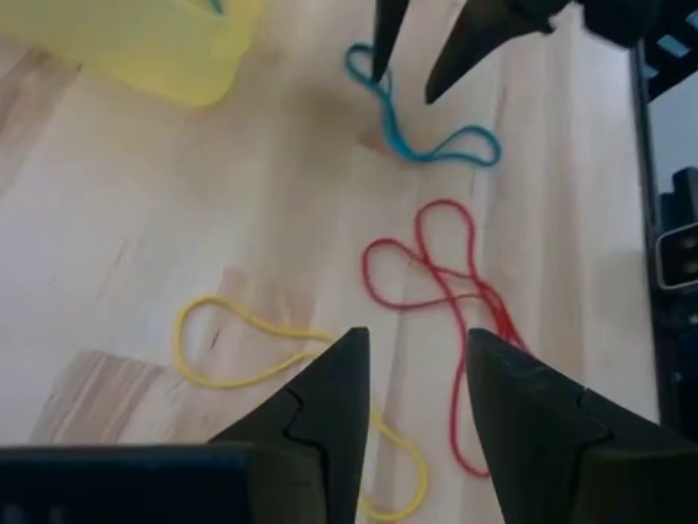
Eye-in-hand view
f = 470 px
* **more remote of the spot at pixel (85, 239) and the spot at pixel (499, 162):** the spot at pixel (499, 162)
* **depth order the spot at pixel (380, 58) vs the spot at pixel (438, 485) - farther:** the spot at pixel (380, 58)
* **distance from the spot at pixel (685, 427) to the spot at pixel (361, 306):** 0.232 m
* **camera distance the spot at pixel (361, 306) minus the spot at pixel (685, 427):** -0.055 m
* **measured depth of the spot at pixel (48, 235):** 0.191 m
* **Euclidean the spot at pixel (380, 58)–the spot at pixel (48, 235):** 0.177 m
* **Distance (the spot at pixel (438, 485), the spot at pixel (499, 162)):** 0.198 m
